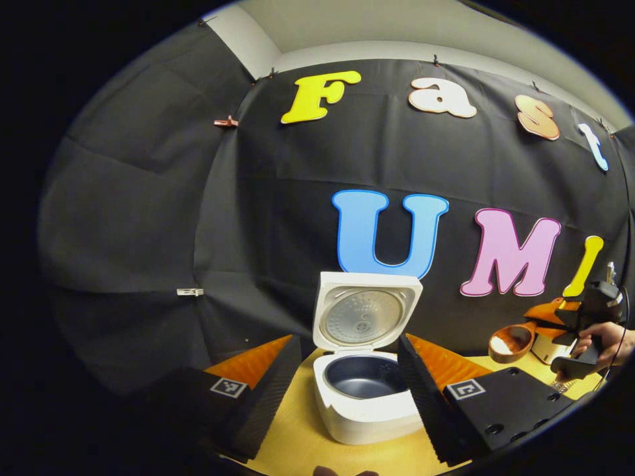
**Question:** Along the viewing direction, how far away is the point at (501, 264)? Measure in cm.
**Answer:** The camera is separated from the point at (501, 264) by 44.7 centimetres.

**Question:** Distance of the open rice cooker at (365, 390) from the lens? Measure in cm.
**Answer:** The z-distance from the camera to the open rice cooker at (365, 390) is 41.3 centimetres.

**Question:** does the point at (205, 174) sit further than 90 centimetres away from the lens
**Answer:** no

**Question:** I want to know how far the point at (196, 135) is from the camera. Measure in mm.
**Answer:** Looking through the camera, the point at (196, 135) is about 577 millimetres away.

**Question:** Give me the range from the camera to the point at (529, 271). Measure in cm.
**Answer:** From the lens, the point at (529, 271) is about 40.3 centimetres away.

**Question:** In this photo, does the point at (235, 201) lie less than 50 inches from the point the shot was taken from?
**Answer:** yes

